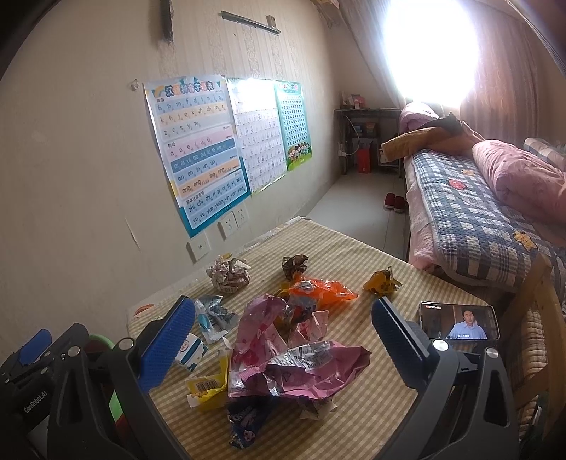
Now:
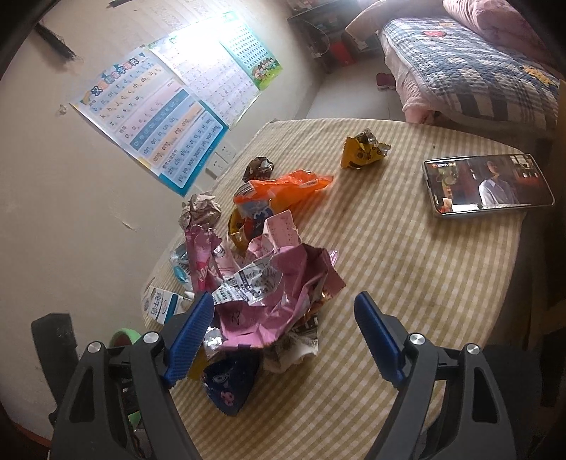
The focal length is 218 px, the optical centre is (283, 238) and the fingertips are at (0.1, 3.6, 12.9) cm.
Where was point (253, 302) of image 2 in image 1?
[308, 370]
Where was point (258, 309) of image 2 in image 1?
[308, 376]
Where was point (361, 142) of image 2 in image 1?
[386, 277]
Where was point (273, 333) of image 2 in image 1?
[325, 392]
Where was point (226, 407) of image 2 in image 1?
[245, 443]
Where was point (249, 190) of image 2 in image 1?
[309, 288]
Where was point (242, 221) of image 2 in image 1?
[292, 306]
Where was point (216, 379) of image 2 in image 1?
[234, 417]
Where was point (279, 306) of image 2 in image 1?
[332, 377]
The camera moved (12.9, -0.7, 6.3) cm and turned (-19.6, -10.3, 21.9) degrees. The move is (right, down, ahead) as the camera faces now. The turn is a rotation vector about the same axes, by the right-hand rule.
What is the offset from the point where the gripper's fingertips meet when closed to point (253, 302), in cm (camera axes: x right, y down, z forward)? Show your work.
Match in image 1: (308, 370)
Lens distortion: too large to triangulate
Depth by eye ≈ 16.5 cm
Right of the camera ≈ -2.3 cm
Down from the camera ≈ 5.0 cm
Offset = (right, down, depth) − fingertips = (-2.3, 5.0, 16.5) − (0.1, 3.6, 12.9) = (-2.4, 1.4, 3.6) cm
Between the fingers? no
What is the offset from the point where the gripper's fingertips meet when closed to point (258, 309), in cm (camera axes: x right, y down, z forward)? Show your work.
Match in image 1: (308, 376)
Lens distortion: too large to triangulate
Depth by eye ≈ 16.0 cm
Right of the camera ≈ -2.0 cm
Down from the camera ≈ 5.4 cm
Offset = (right, down, depth) − fingertips = (-2.0, 5.4, 16.0) − (0.1, 3.6, 12.9) = (-2.1, 1.8, 3.1) cm
Between the fingers? no
